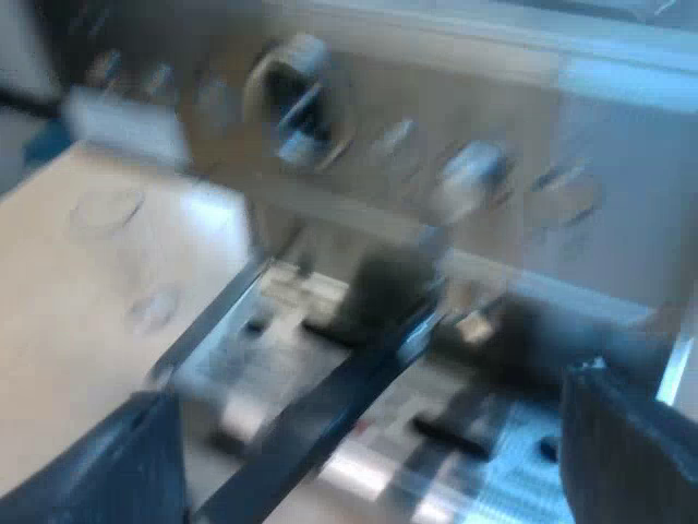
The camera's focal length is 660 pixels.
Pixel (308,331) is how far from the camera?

19.2in

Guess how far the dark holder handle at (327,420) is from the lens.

12.2in

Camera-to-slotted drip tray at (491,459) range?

16.3in

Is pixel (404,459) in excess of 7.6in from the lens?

yes

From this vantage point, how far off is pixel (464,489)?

15.9in

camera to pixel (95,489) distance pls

3.0in

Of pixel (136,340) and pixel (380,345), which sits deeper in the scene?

pixel (136,340)

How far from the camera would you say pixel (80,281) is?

25.0in

